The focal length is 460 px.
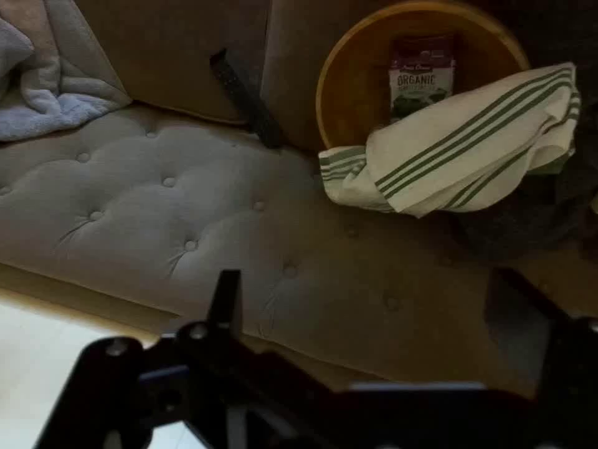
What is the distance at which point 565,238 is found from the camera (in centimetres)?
75.0

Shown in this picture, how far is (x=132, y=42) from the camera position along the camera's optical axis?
77.2 centimetres

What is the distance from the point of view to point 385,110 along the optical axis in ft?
2.374

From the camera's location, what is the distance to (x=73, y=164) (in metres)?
0.791

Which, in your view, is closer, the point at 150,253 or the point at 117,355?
the point at 117,355

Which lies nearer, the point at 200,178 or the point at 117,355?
the point at 117,355

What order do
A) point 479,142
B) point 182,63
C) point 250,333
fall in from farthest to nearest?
point 182,63
point 250,333
point 479,142

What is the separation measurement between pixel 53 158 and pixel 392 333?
65.0 centimetres

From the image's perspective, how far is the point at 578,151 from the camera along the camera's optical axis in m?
0.531

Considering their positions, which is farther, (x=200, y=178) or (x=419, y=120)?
(x=200, y=178)

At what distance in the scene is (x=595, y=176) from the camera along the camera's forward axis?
54.4cm

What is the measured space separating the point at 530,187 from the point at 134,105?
0.699 metres

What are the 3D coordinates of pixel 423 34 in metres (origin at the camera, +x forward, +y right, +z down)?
(0.628, 0.169, -0.257)

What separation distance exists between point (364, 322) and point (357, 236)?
146 mm

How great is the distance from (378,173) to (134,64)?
474mm

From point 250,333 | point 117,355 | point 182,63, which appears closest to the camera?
point 117,355

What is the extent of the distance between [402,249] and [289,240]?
18.2 centimetres

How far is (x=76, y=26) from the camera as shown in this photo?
0.769m

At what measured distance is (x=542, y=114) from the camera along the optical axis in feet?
1.524

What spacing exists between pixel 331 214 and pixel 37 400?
1.684ft

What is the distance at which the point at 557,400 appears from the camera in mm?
85

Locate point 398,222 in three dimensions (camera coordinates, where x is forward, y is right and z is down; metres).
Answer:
(0.771, 0.167, -0.002)

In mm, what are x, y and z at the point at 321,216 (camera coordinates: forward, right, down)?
(769, 37, -13)
